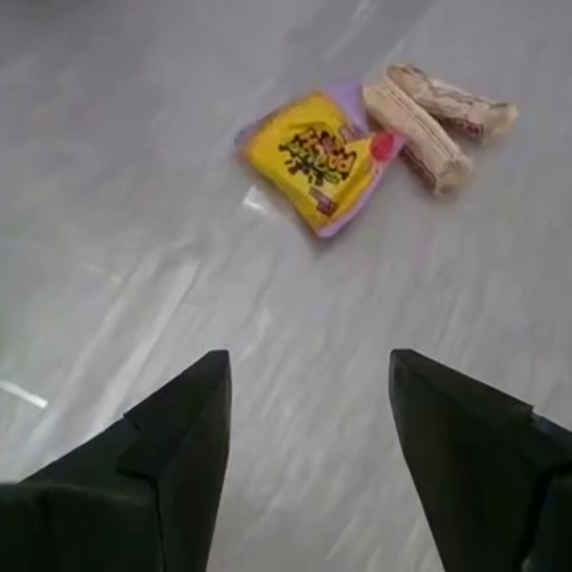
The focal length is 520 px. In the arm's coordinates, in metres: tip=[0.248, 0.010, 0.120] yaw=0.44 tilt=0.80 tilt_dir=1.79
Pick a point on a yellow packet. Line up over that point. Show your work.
Yellow packet: pixel (318, 156)
Spot straight below the gripper: (224, 453)
Gap right in the image: about 0.043 m
Gap up in the image: about 0.150 m
Image right, in the arm's axes = (cos(yaw), sin(yaw)) = (cos(0.44), sin(0.44)) = (0.905, 0.426)
Image up, in the arm's axes = (-sin(yaw), cos(yaw)) = (-0.426, 0.905)
Move = gap right * image right + gap up * image up = 0.043 * (0.905, 0.426) + 0.150 * (-0.426, 0.905) = (-0.025, 0.154) m
Goal = tip + move = (0.248, 0.010) + (-0.025, 0.154) = (0.223, 0.164) m
Length of the move = sqrt((-0.025)^2 + 0.154^2) = 0.156 m
Lined up already (within 0.02 m)? 0.156 >= 0.02, so no
